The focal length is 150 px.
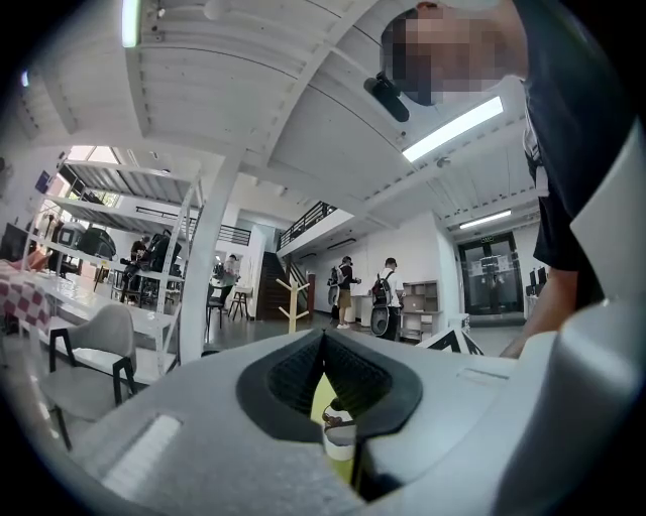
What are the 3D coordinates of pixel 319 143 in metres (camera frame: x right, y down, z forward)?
(-0.038, -1.434, 1.666)

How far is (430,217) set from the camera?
2735 millimetres

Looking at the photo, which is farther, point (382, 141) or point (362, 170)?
point (362, 170)

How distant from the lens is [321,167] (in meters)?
2.08

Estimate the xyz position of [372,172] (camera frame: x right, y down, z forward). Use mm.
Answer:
(767, -1278, 2082)

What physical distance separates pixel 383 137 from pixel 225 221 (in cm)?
665.6

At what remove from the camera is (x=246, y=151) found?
1719mm

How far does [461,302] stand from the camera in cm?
309.5

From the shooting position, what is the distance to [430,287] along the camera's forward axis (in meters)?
2.55

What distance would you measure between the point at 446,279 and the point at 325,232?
295.0cm

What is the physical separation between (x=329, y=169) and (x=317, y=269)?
3.93m

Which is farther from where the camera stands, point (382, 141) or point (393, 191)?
point (393, 191)

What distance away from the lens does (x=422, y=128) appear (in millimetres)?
1229

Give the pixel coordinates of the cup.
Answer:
(339, 434)

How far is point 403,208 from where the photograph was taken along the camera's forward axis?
2883 millimetres

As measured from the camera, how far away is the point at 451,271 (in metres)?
2.86

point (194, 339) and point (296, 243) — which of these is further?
point (296, 243)

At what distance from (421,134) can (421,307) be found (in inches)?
114.07
